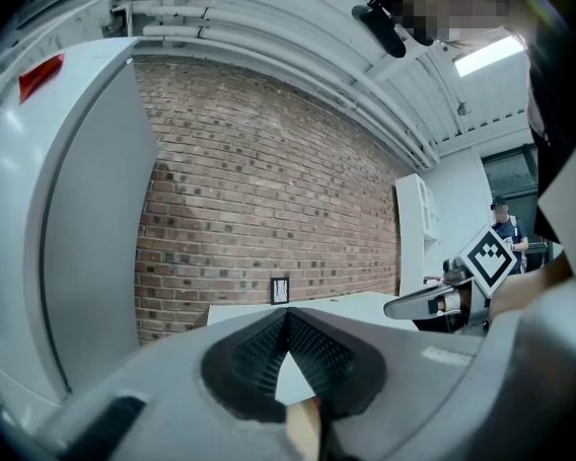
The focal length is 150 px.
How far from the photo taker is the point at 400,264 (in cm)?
150.4

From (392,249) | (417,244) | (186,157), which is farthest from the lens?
(392,249)

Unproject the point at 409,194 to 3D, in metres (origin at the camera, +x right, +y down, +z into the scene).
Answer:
(1.301, -0.396, 1.386)

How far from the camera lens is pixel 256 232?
0.830m

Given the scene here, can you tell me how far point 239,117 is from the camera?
856mm

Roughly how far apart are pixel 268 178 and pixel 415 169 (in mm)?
2802

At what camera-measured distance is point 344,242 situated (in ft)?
3.670

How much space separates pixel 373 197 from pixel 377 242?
44.6 centimetres

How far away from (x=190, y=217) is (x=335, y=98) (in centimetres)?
173.0

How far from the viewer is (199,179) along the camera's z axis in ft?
2.356

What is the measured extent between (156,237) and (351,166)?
151.3 centimetres

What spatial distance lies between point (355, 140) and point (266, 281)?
1.572 metres

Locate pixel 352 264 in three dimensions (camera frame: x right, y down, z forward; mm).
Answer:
(506, 269, 1138)

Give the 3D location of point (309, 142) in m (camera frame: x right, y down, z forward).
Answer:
(0.172, -0.686, 1.092)

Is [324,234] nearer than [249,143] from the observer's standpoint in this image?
No

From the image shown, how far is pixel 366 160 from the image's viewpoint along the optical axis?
55.82 inches

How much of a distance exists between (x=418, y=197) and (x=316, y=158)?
3.789 feet

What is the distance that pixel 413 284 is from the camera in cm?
123.4

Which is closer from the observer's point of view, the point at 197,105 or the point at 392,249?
the point at 197,105

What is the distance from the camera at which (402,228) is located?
1436 mm

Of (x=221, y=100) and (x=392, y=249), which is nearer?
(x=221, y=100)

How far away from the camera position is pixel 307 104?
3.794ft

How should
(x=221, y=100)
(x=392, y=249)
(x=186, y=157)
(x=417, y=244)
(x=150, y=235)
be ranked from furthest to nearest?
(x=392, y=249), (x=417, y=244), (x=221, y=100), (x=186, y=157), (x=150, y=235)
